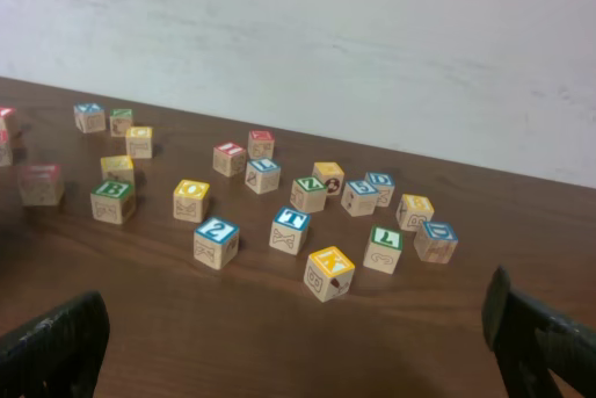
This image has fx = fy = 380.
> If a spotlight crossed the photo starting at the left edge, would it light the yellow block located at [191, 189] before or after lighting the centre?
before
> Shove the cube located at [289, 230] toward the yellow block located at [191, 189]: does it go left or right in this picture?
left
